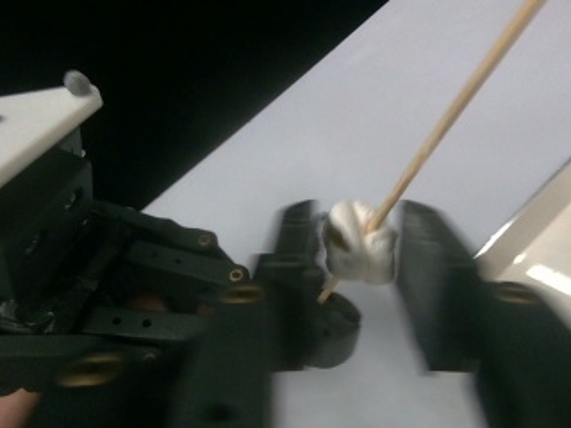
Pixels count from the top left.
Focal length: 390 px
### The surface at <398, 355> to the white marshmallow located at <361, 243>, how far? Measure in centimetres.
12.8 cm

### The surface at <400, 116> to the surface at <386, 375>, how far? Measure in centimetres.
19.7 cm

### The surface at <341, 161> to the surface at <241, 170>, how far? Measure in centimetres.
11.2 cm

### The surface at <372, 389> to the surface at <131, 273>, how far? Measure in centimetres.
12.6 cm

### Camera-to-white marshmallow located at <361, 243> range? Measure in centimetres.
8.9 cm

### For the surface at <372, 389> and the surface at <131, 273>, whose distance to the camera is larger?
The surface at <372, 389>

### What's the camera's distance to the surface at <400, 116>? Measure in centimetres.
30.0 cm

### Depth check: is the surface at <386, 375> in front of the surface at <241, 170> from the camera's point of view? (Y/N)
Y

